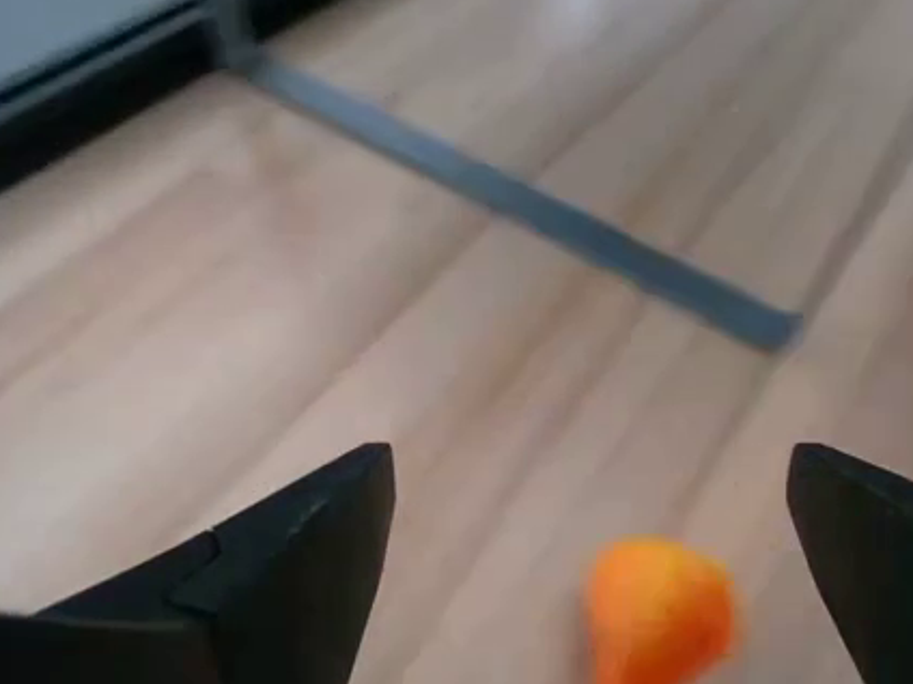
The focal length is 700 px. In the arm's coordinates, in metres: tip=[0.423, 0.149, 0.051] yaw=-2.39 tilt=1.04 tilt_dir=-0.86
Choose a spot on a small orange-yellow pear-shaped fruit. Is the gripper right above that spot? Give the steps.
Small orange-yellow pear-shaped fruit: at (659, 592)
Going straight down, the gripper lands at: (565, 601)
Offset right in the picture ≈ 0.015 m
Offset up in the picture ≈ -0.007 m
Picture right, in the arm's axes = (cos(yaw), sin(yaw)) = (cos(-2.39), sin(-2.39)) = (-0.731, -0.683)
Picture up, in the arm's axes = (-sin(yaw), cos(yaw)) = (0.683, -0.731)
Move = offset right × picture right + offset up × picture up = 0.015 × (-0.731, -0.683) + (-0.007) × (0.683, -0.731) = (-0.016, -0.005) m
New position = tip + move = (0.423, 0.149) + (-0.016, -0.005) = (0.407, 0.144) m
Distance to move = √((-0.016)² + (-0.005)²) = 0.017 m
Lined up (within 0.02 m)? 0.017 < 0.02, so yes
